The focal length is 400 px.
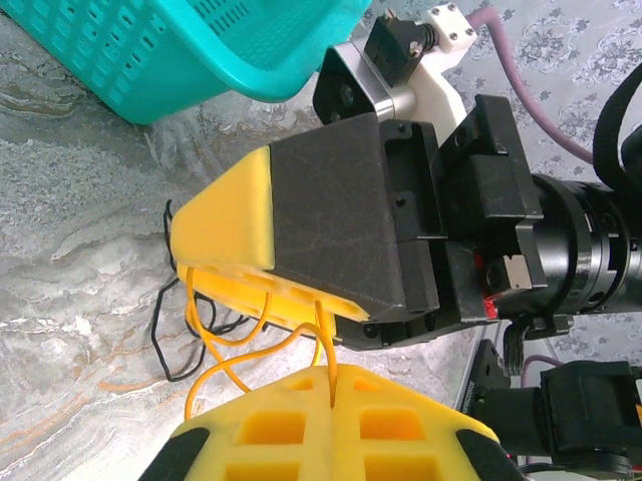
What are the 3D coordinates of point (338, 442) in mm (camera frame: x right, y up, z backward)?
(2, -31, -60)

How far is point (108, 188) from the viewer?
0.665 ft

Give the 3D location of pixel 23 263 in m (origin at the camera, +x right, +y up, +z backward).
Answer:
(-0.129, -0.009, -0.166)

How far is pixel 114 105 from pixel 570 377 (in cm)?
39.8

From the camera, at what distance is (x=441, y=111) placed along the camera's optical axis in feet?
0.489

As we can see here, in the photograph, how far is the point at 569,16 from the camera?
1.561ft

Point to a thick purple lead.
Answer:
(497,25)

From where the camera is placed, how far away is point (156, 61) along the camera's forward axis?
0.542ft

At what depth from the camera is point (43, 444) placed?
0.153 m

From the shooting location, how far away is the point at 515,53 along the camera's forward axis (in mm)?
518

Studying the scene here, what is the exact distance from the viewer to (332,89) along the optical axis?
17.4 cm

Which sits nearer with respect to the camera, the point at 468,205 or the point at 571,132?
the point at 468,205

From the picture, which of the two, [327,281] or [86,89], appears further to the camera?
[86,89]

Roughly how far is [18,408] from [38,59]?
0.540 feet

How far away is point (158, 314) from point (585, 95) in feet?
1.855

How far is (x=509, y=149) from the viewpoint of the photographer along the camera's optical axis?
11.0cm

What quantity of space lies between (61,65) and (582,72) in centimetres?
56.1

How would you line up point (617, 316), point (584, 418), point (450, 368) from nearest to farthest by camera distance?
point (584, 418), point (450, 368), point (617, 316)
